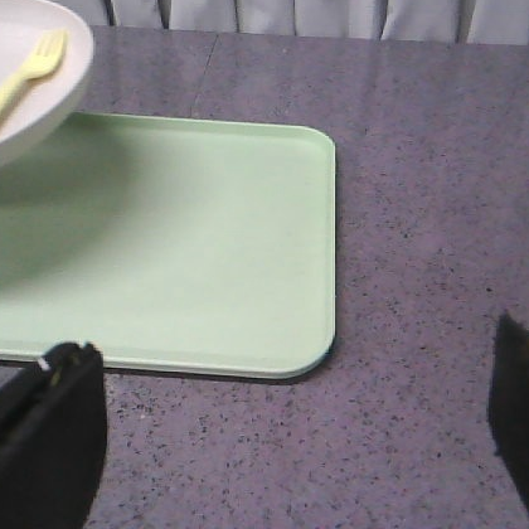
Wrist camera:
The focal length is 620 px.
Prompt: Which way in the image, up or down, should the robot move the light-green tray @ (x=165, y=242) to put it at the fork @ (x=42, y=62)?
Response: up

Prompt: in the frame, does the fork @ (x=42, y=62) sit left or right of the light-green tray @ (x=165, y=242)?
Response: left

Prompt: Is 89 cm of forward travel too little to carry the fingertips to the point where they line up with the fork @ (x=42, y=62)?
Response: no

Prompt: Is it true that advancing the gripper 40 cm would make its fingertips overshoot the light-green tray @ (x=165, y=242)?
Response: yes

